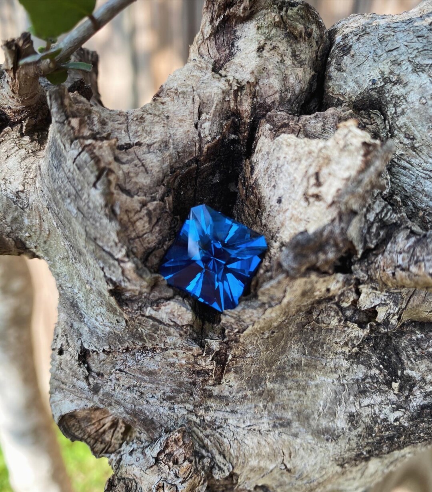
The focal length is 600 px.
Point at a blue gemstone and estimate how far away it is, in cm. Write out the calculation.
Position in the image: (214, 258)
Edges: (177, 287), (249, 229)
Apparent size = √((249 − 177)² + (287 − 229)²) = 92 px
True size ≈ 1.6 cm
Depth = focal length × true size ÷ apparent size = 600 × 1.6 ÷ 92 = 10.4 cm
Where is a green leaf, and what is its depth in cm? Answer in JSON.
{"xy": [41, 56], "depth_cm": 10.0}
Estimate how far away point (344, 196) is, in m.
0.09
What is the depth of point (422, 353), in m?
0.12
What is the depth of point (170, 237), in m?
0.10
